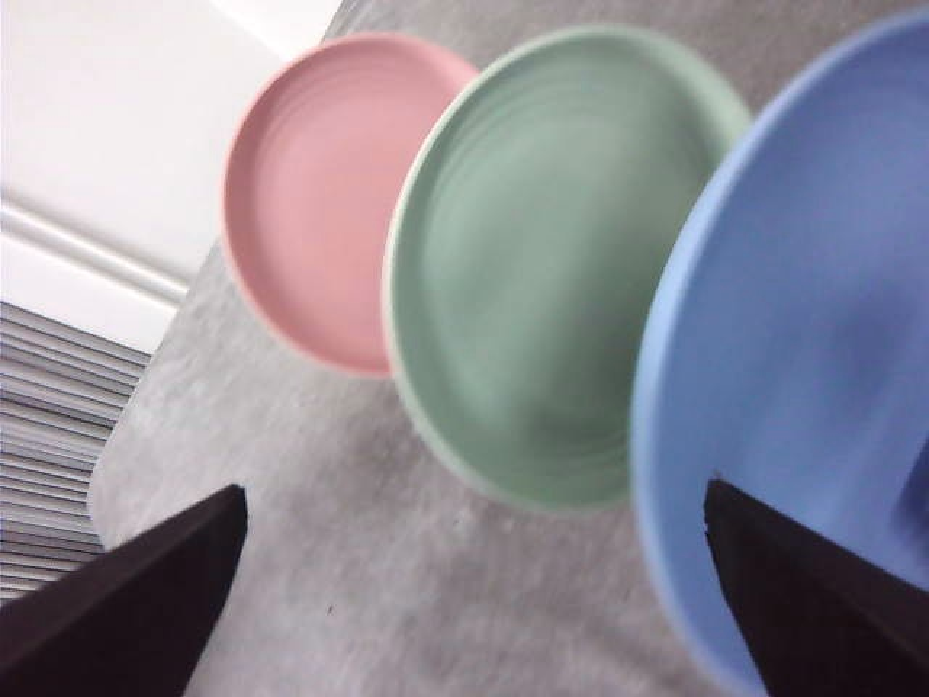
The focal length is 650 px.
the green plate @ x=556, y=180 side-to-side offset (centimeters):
3 right
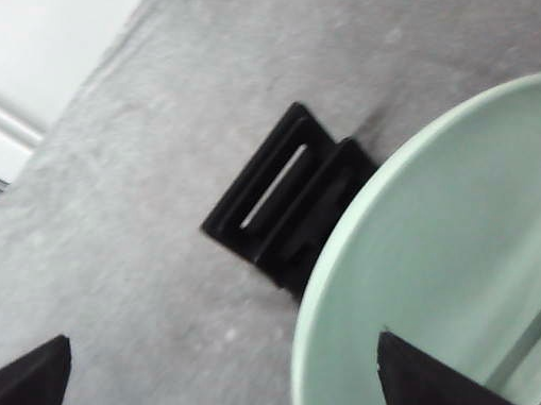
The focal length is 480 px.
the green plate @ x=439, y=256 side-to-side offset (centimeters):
9 right
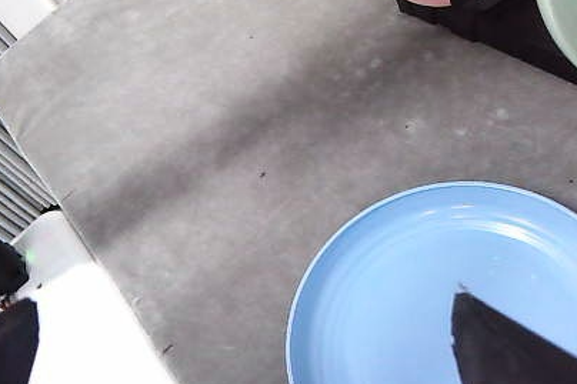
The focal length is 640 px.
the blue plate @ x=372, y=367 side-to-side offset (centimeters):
8 right
